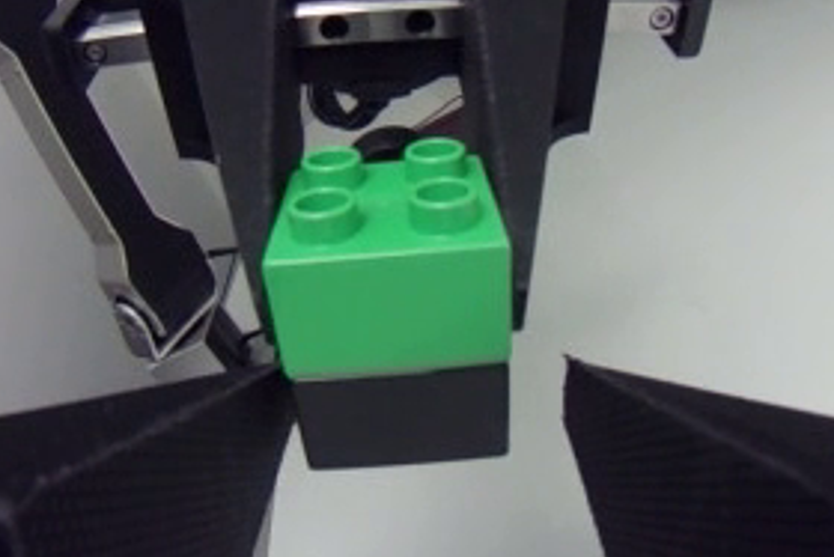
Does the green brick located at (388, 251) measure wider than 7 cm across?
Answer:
nope
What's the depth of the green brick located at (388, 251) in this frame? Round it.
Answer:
8 cm
